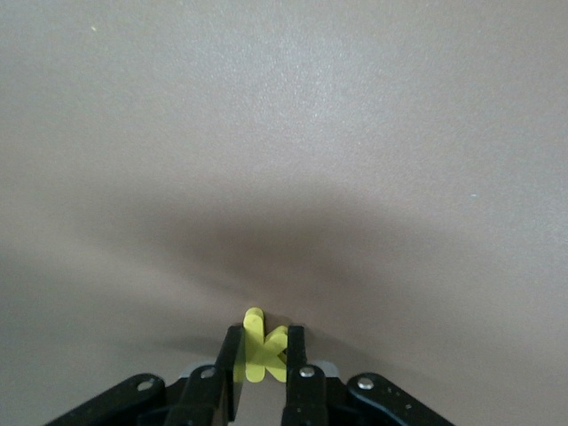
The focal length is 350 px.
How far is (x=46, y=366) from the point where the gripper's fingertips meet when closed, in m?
0.107

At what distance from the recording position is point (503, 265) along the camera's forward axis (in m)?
0.154

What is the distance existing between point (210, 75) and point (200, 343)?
121 mm

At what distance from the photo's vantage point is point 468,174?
14.7cm

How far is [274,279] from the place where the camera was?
157mm

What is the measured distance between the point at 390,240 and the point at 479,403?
0.094 m

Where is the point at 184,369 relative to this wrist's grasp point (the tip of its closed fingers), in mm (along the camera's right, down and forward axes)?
(-39, 11, 0)

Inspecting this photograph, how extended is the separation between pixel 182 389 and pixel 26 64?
5.73 inches

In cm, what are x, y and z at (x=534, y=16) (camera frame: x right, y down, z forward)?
(9.9, -8.0, 13.6)

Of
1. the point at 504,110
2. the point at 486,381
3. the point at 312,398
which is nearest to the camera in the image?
the point at 312,398

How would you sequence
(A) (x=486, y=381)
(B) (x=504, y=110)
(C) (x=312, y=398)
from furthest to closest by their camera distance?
(A) (x=486, y=381) → (B) (x=504, y=110) → (C) (x=312, y=398)

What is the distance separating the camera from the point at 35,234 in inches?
6.11

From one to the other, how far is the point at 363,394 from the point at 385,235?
0.070 m

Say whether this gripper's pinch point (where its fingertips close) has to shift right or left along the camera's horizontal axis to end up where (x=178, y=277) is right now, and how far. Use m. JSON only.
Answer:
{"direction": "left", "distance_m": 0.039}

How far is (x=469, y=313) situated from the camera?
0.158m

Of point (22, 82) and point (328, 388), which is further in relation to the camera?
point (22, 82)

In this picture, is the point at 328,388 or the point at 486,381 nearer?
the point at 328,388

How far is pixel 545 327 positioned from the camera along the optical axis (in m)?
0.158

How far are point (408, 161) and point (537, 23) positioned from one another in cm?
7.3

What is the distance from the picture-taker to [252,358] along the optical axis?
6.11 inches

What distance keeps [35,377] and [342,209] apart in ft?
0.556

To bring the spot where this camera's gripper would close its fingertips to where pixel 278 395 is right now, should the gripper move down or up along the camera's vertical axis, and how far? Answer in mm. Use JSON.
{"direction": "down", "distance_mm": 25}

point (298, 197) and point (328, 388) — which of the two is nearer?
point (328, 388)

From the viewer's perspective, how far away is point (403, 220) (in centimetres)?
15.1

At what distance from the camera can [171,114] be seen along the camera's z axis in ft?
0.477

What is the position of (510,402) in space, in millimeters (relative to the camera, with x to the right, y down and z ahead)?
(108, 90, 165)

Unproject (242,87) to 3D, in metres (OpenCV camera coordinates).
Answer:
(-0.018, -0.054, 0.143)
